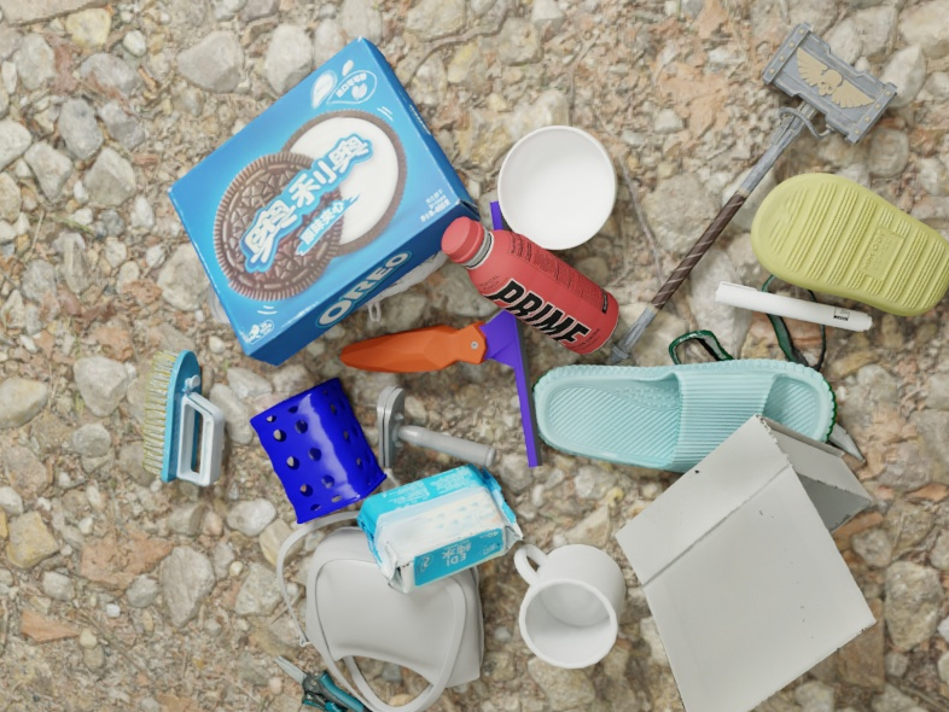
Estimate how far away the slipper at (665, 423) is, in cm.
99.6
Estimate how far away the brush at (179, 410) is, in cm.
113.2
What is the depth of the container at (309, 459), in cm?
109.1
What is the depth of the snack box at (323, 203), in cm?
99.1
